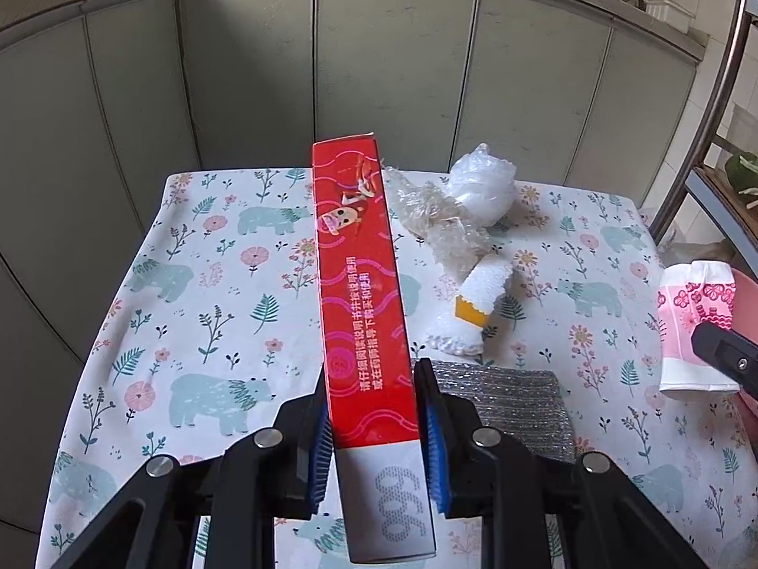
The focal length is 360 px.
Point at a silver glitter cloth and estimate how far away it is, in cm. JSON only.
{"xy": [518, 398], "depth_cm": 20.0}
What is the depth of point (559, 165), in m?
1.010
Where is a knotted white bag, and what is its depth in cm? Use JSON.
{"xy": [482, 185], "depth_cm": 28.0}
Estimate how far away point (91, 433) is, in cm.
15.5
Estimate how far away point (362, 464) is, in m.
0.086
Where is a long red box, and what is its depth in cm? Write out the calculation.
Location: (361, 286)
Endpoints: (324, 357), (407, 345)
Size in pixels = √((407 − 324)² + (357 − 345)²) = 84 px
True size ≈ 2.3 cm
Distance = focal length × true size ÷ size in pixels = 360 × 2.3 ÷ 84 = 9.9 cm
